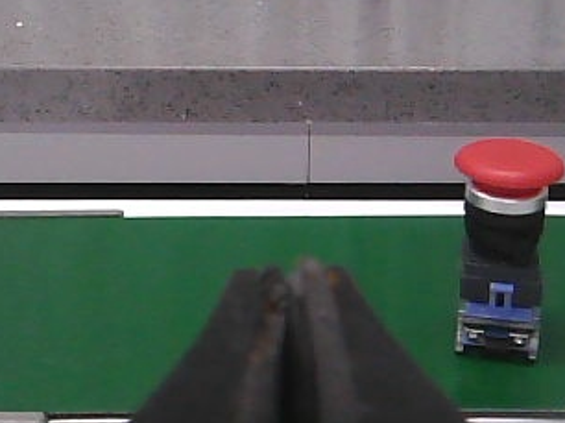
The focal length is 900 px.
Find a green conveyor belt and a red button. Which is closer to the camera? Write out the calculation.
Green conveyor belt: pixel (48, 313), depth: about 36.9 cm
Red button: pixel (503, 169), depth: about 32.1 cm
Comparison: 32.1 < 36.9
Closer: red button
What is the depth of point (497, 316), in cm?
32.9
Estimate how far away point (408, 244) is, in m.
0.425
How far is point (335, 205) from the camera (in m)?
0.613
